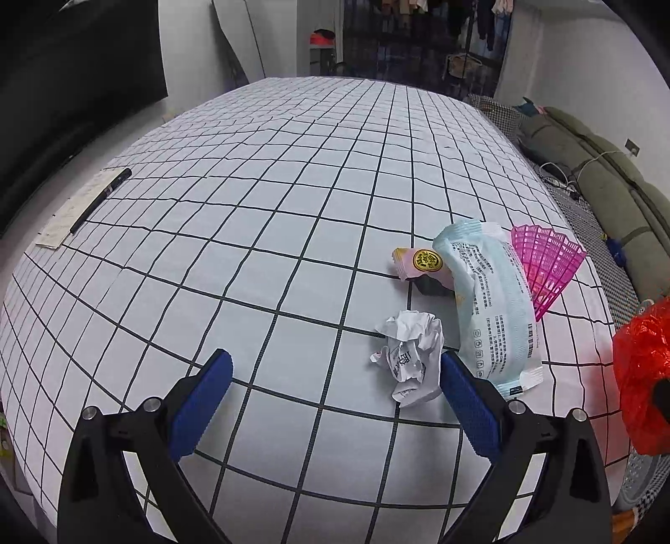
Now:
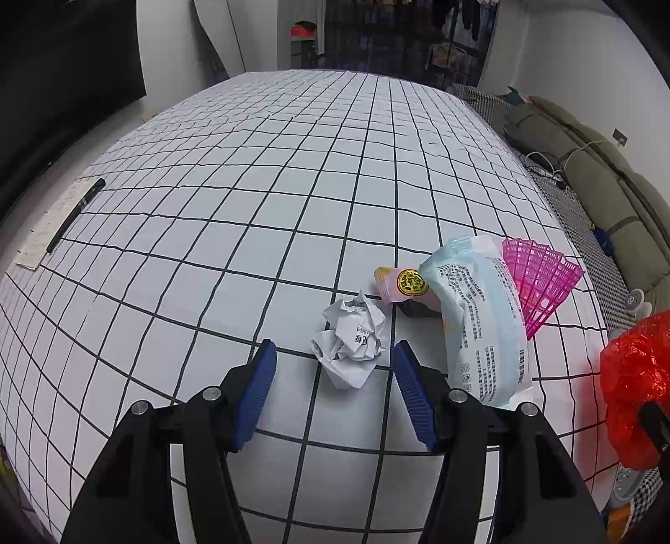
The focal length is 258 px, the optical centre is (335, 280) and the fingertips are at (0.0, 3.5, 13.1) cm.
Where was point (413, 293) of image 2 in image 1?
[428, 269]
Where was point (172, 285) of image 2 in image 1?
[199, 260]
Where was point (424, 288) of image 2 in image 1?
[438, 264]
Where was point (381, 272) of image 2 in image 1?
[398, 252]
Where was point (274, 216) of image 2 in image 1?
[299, 204]
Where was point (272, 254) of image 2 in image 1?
[297, 236]
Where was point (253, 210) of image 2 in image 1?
[279, 198]
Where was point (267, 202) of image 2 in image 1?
[292, 192]
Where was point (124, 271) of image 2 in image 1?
[151, 248]
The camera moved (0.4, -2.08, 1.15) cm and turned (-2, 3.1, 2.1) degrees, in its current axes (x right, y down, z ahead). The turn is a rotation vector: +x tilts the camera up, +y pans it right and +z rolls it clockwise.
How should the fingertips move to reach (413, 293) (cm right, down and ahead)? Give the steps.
In image 1: (428, 269)
Lens distortion: small
Without the rotation = (428, 269) rotated by (2, -3.1, -2.1) degrees = (412, 257)
Disparity in y = 257 - 293 = -36 px
Pixels from centre = 257 - 280 = -23 px
Depth = (focal length · move down - pixels from centre · move ahead) / disparity = (258 · (-2.08) - (-23) · 1.15) / (-36) = (-536.64 - (-26.45)) / (-36) = -510.19 / (-36) = 14.2 cm
Right of the camera = (x - centre x) · depth / focal length = (413 - 335) · 14.2 / 258 = 4.3 cm
Down from the camera = (y - centre y) · depth / focal length = (293 - 280) · 14.2 / 258 = 0.7 cm
Offset = (right, down, depth) - fingertips = (4.3, 0.7, 14.2) - (0.0, 3.5, 13.1) = (4.3, -2.8, 1.1) cm
Between the fingers? no
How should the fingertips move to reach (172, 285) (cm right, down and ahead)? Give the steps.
In image 1: (199, 260)
Lens distortion: too large to triangulate
Depth by eye ≈ 15.8 cm
Right of the camera ≈ -11.7 cm
Down from the camera ≈ 0.3 cm
Offset = (right, down, depth) - fingertips = (-11.7, 0.3, 15.8) - (0.0, 3.5, 13.1) = (-11.7, -3.2, 2.7) cm
Between the fingers? no
